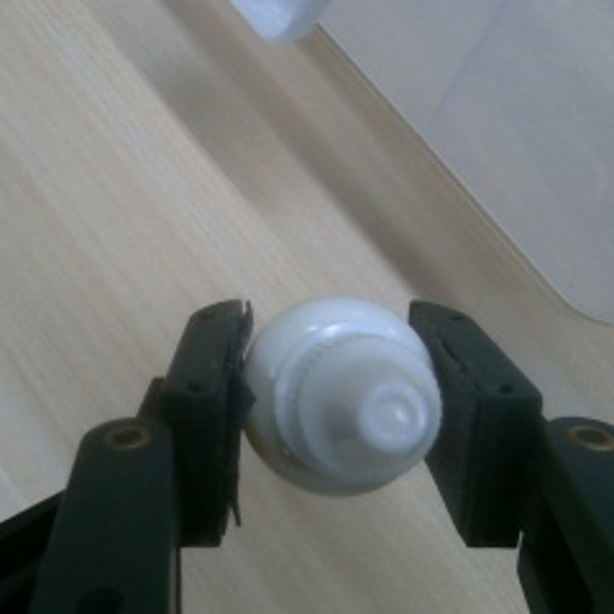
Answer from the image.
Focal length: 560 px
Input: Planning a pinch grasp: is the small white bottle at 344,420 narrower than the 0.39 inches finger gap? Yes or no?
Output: No.
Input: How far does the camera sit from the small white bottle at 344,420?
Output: 7.0 centimetres.
